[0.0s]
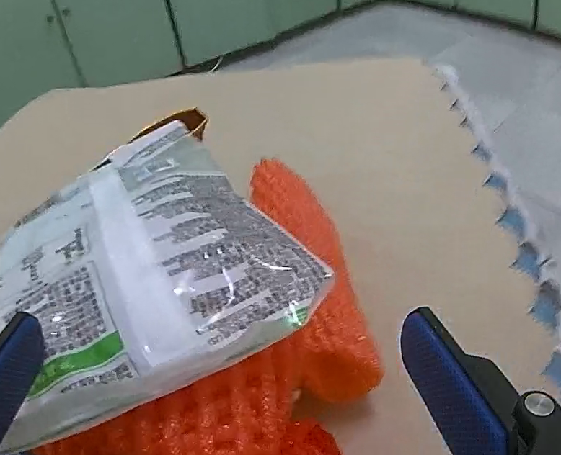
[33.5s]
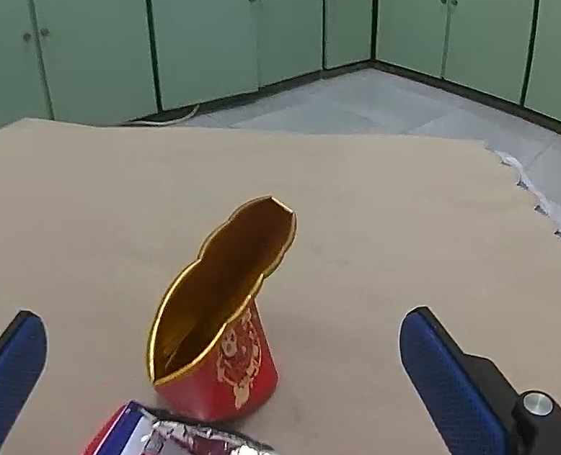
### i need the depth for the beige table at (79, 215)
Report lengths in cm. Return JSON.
{"result_cm": 30.2}

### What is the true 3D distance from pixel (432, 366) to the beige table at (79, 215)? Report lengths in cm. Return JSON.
{"result_cm": 27.9}

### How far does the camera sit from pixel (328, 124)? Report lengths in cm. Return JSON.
{"result_cm": 171.3}

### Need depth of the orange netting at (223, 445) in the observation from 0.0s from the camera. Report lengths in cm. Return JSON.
{"result_cm": 11.0}

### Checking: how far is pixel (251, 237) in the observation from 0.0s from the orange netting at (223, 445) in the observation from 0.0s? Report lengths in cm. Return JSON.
{"result_cm": 6.6}

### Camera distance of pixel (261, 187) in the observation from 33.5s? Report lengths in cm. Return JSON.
{"result_cm": 33.6}

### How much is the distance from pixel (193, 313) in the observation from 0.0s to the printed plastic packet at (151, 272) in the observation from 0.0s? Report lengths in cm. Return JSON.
{"result_cm": 2.3}

